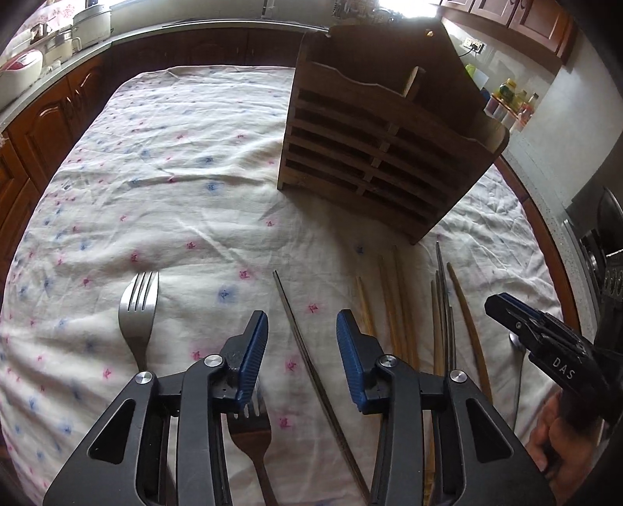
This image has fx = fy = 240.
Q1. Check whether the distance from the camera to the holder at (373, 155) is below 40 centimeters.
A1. Yes

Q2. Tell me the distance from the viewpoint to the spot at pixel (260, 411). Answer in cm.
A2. Around 11.1 centimeters.

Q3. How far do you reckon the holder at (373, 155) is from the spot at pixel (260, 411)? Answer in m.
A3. roughly 0.177 meters

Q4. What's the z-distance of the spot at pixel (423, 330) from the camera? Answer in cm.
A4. The depth is 16.7 centimeters.

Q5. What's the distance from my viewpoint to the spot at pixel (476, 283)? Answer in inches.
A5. Close to 8.1 inches.

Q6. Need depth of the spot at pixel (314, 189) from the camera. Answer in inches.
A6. The camera is 7.9 inches from the spot at pixel (314, 189).

